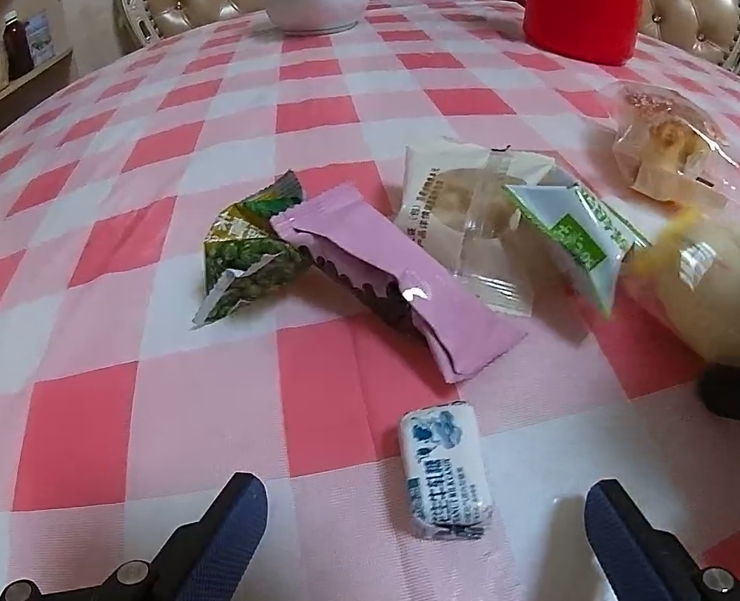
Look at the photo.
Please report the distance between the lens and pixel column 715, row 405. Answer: About 11.5 centimetres.
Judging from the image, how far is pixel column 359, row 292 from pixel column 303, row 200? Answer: About 3.9 centimetres.
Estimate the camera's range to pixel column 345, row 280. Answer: About 14.9 centimetres.
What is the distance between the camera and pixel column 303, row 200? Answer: About 15.8 centimetres.
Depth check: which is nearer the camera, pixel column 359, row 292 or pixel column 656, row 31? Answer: Pixel column 359, row 292.
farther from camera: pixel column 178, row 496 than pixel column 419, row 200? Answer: No.
